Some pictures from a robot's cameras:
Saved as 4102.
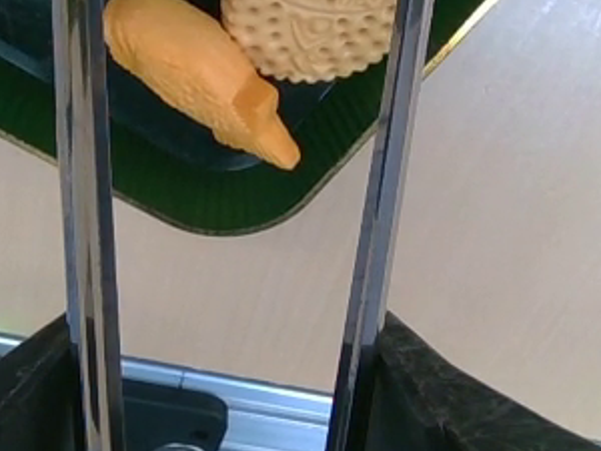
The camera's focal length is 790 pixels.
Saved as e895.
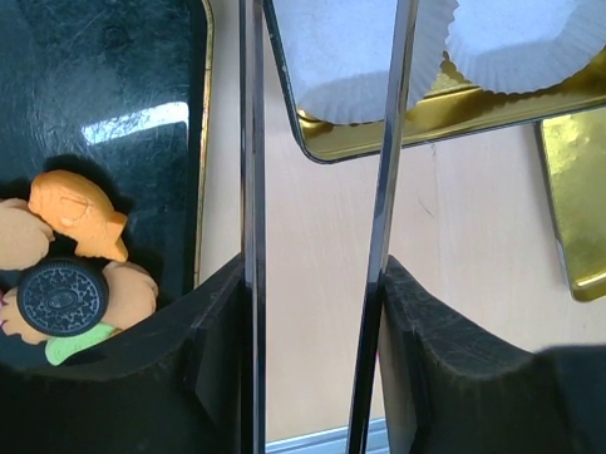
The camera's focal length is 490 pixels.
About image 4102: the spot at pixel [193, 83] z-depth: 19.3 cm.
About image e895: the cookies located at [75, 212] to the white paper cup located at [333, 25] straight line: 16.0 cm.
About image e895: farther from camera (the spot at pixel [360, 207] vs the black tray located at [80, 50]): The spot at pixel [360, 207].
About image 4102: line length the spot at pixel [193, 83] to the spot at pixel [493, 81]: 9.4 cm.
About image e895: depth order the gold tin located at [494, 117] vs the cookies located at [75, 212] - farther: The cookies.
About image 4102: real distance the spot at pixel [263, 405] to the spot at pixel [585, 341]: 13.0 cm.
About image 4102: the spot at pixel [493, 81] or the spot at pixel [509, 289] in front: The spot at pixel [493, 81].
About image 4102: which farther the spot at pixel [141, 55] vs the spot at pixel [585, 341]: The spot at pixel [585, 341].
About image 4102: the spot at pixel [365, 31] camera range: 20.2 cm.
